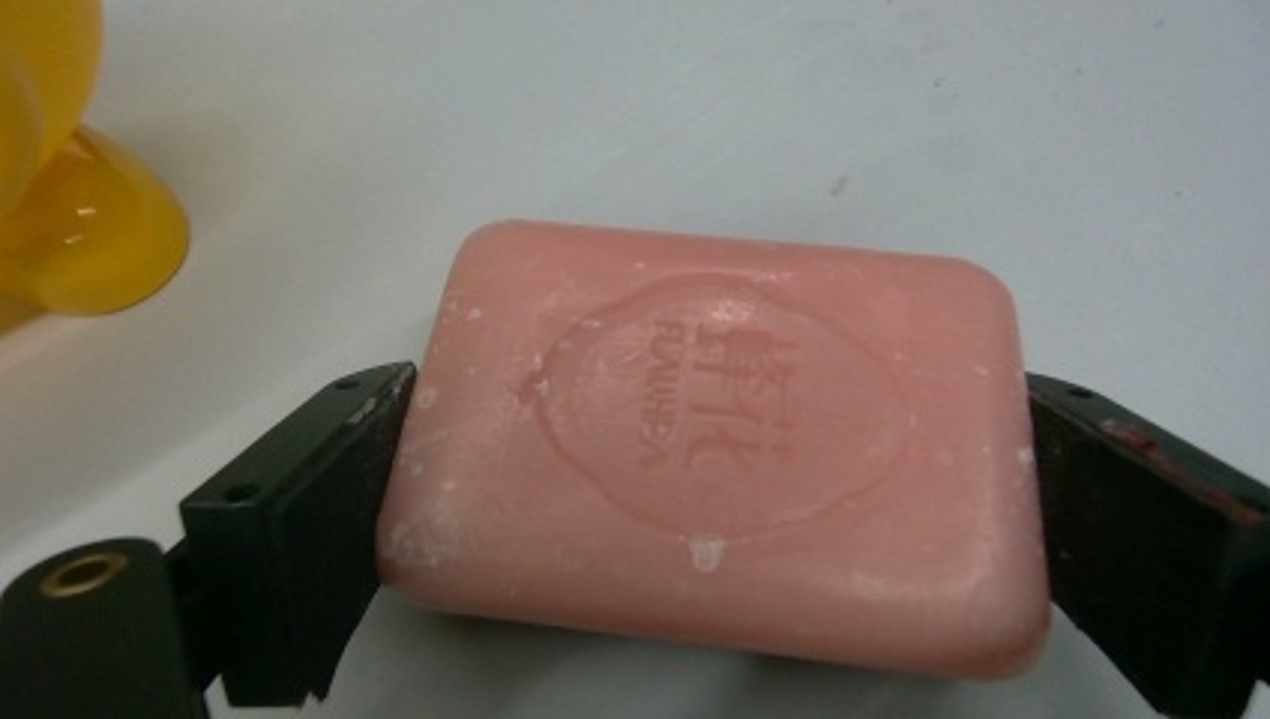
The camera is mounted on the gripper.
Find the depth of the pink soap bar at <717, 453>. 7 cm
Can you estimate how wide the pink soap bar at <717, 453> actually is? 7 cm
